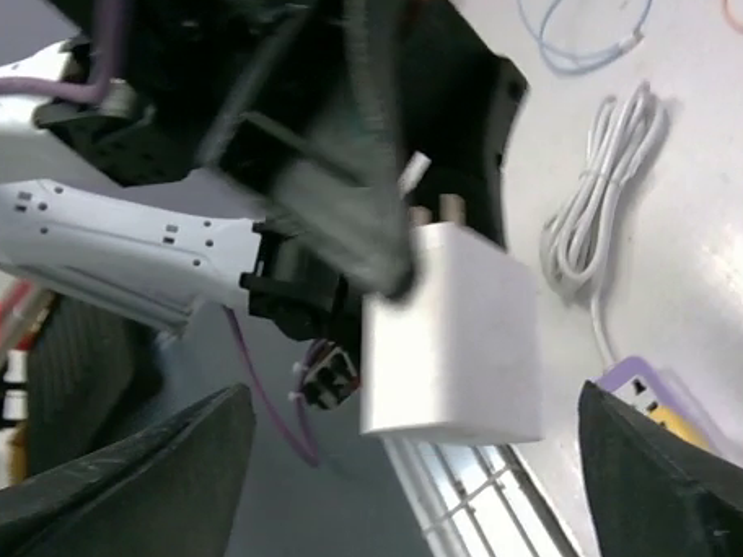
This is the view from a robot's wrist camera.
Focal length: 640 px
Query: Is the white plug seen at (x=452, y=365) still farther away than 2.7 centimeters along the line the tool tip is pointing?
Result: no
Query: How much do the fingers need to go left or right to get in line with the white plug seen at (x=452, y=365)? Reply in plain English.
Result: 1.0 centimeters right, roughly.
